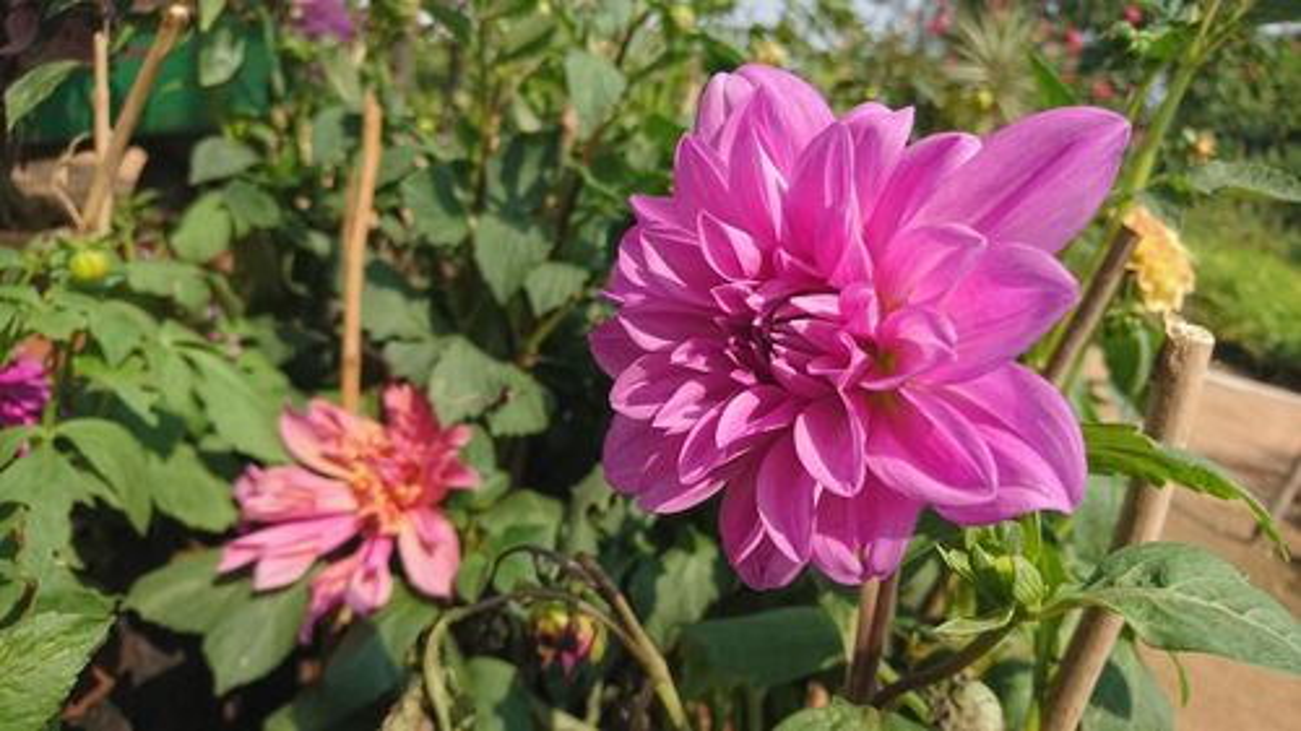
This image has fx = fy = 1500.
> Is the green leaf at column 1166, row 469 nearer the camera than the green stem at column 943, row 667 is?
yes
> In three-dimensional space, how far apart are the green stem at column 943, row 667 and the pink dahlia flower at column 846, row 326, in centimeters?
15.0 cm
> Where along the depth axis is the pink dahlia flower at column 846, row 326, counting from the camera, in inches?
14.7 in
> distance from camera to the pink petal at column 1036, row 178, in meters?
0.363 m
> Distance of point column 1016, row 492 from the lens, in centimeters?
35.6 cm
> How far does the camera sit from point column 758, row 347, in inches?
15.1 in
